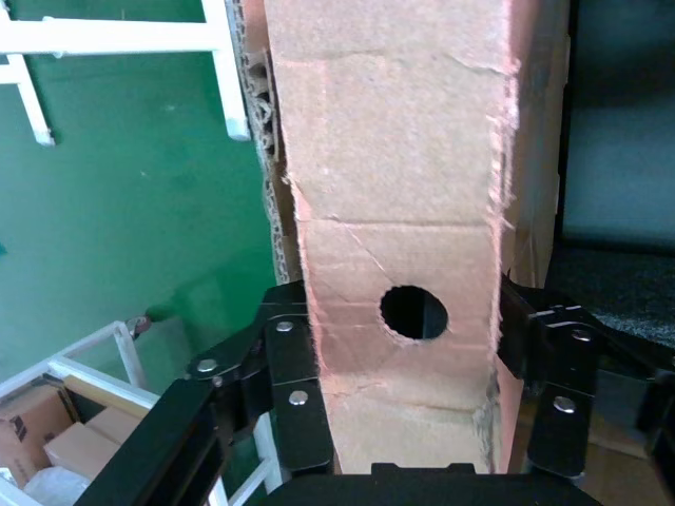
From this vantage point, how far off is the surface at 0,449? About 1.40 metres
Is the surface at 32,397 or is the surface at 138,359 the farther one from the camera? The surface at 138,359
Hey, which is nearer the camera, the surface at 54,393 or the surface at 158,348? The surface at 54,393
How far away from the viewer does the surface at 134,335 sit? About 2.05 metres
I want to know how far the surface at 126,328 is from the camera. About 2.00 metres
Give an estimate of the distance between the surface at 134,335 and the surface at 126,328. About 0.06 metres
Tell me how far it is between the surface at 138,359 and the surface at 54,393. About 0.53 metres
